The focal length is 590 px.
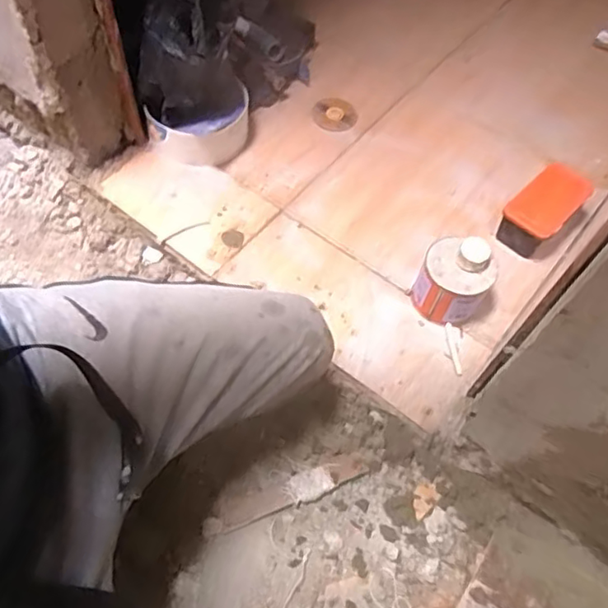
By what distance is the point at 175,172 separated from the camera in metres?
1.036

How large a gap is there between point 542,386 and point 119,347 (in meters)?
0.403

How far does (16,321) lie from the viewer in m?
0.534

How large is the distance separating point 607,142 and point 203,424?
3.134 ft

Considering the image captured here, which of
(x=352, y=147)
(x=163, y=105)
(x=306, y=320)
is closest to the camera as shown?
(x=306, y=320)

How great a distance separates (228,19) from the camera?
97.3cm

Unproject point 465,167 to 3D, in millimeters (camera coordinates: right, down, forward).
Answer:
(281, -238, 1073)

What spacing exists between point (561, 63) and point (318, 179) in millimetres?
646

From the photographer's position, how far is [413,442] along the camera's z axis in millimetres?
820

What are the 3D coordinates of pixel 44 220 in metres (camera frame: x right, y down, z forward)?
(-0.448, -0.144, 0.996)

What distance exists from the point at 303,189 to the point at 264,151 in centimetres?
12.2

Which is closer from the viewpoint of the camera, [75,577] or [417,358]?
[75,577]

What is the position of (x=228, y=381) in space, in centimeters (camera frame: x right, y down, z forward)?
(-7.9, 8.1, 61.2)

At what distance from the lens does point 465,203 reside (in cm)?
102.6

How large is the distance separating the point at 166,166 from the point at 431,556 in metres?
0.752

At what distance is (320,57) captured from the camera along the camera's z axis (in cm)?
126.1

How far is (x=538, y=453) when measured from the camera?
2.125ft

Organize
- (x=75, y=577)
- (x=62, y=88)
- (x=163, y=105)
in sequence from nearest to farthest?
(x=75, y=577), (x=62, y=88), (x=163, y=105)

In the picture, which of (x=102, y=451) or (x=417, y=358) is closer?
(x=102, y=451)

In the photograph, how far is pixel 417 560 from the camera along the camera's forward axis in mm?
720

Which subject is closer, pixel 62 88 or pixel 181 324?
pixel 181 324

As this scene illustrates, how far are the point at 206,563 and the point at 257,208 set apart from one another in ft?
1.869

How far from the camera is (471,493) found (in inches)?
30.43
